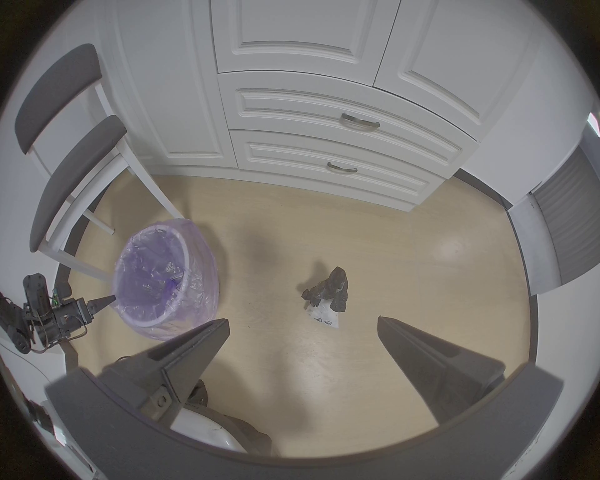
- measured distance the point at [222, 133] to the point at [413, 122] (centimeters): 59.1
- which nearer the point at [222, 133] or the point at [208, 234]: point at [222, 133]
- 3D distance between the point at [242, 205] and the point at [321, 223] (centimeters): 33.0
